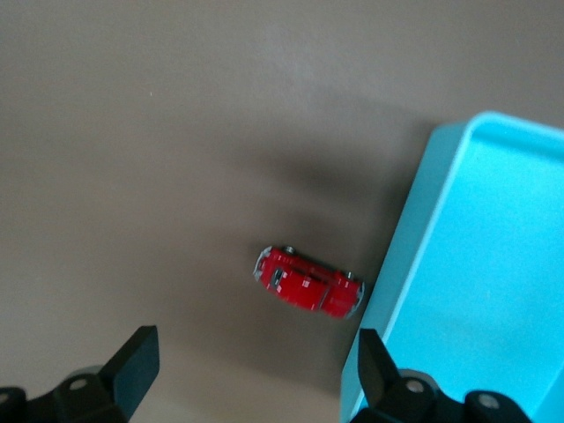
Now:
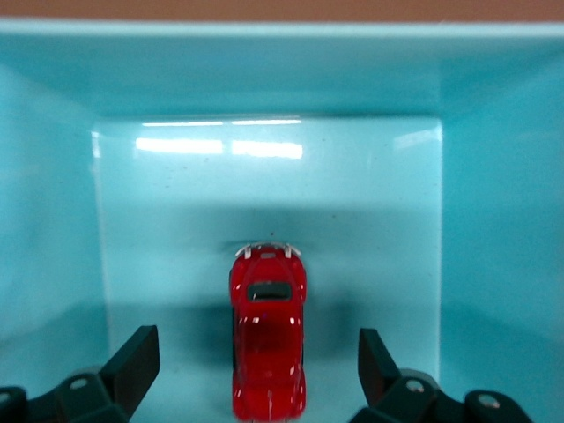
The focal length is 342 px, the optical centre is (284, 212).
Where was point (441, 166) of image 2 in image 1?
out of view
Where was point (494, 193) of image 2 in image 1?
out of view
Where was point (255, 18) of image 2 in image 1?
out of view
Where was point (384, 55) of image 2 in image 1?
out of view
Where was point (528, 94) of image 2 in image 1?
out of view
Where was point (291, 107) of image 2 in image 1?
out of view
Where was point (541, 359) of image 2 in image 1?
out of view
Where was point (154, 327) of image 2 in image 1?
on the gripper
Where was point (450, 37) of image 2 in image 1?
out of view
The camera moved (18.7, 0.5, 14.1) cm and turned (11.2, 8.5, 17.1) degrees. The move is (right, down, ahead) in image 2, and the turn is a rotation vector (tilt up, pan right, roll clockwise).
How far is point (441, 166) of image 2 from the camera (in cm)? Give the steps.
Same point in image 1: out of view, so can't triangulate
Depth ≈ 22.5 cm
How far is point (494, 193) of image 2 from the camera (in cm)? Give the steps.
Same point in image 1: out of view, so can't triangulate
Depth ≈ 18.2 cm
